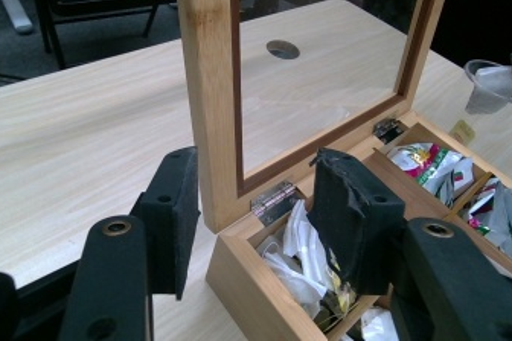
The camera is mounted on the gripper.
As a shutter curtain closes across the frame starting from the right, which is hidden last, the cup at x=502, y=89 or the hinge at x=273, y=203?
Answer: The hinge
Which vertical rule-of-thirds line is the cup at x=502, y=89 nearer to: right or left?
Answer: Right
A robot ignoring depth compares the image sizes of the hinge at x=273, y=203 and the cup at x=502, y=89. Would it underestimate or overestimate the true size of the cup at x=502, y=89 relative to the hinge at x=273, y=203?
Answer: Underestimate
